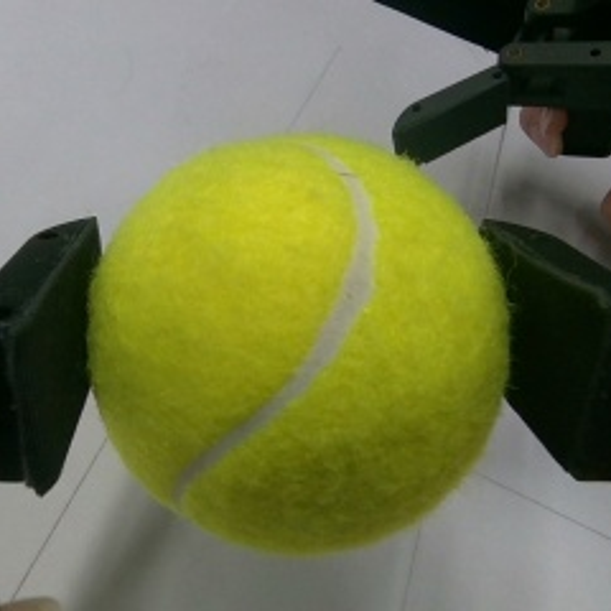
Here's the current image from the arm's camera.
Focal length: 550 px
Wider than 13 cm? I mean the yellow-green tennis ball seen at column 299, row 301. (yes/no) No
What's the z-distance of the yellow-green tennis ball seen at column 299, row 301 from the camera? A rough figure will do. 7 cm
